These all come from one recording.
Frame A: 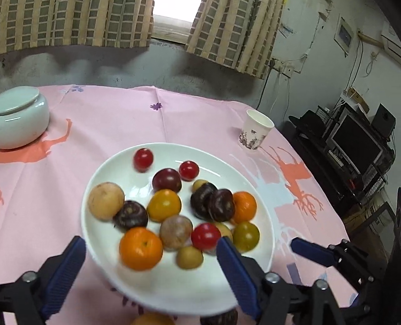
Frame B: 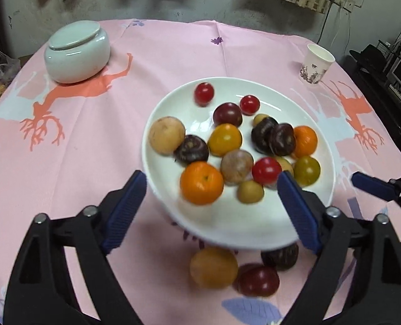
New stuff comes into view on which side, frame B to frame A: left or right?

right

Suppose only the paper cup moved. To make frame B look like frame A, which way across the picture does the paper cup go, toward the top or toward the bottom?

toward the bottom

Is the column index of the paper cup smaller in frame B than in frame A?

no

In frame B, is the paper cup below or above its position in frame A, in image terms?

above

